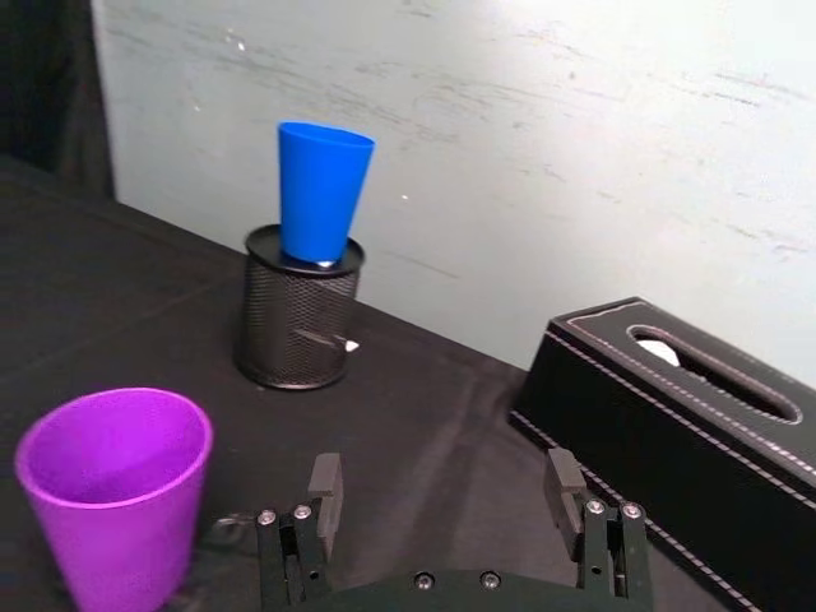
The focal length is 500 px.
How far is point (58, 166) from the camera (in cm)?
90.3
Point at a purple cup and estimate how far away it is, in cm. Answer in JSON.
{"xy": [111, 466], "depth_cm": 22.1}
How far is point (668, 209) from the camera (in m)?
0.600
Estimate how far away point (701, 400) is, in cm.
28.9
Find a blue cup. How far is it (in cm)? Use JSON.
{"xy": [324, 160], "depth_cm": 30.1}
